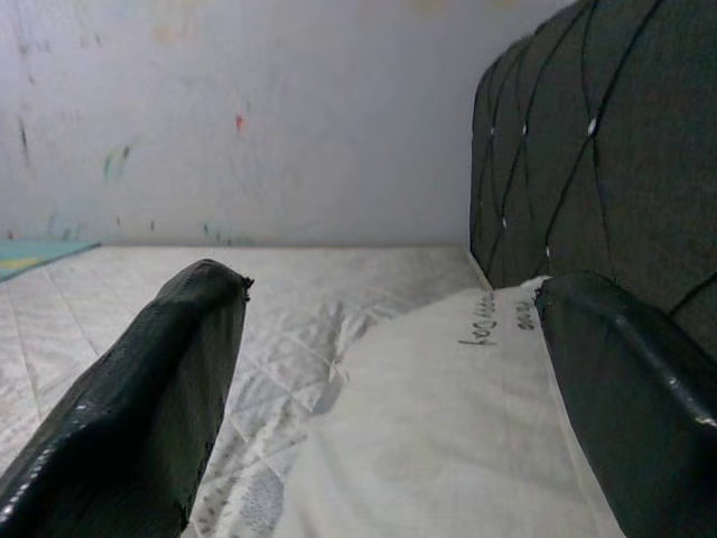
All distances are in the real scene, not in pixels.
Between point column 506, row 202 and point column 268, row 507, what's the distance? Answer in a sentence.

Between point column 506, row 202 and point column 268, row 507, the distance is 66.7 cm.

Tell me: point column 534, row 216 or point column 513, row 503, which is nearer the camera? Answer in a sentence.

Comparing point column 534, row 216 and point column 513, row 503, the smaller distance from the camera belongs to point column 513, row 503.

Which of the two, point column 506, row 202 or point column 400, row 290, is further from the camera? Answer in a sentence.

Seen from the camera, of point column 506, row 202 and point column 400, row 290 the further one is point column 400, row 290.

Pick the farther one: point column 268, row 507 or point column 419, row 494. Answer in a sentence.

For point column 268, row 507 versus point column 419, row 494, the deeper object is point column 268, row 507.

